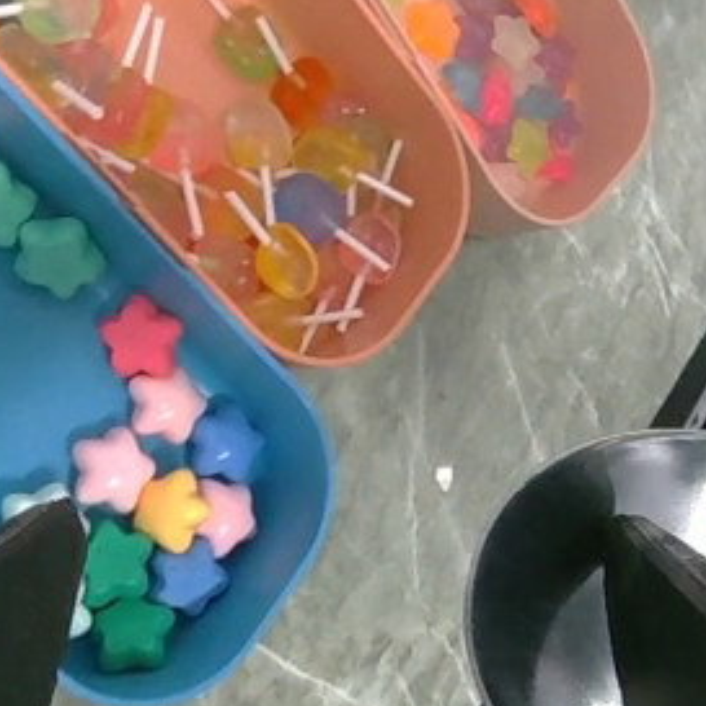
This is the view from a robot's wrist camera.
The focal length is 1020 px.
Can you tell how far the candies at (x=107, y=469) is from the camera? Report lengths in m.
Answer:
0.283 meters
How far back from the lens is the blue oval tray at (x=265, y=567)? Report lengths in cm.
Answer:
29.8 centimeters
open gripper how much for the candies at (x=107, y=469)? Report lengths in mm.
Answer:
21 millimeters
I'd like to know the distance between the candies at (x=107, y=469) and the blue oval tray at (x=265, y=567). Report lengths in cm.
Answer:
5.4 centimeters
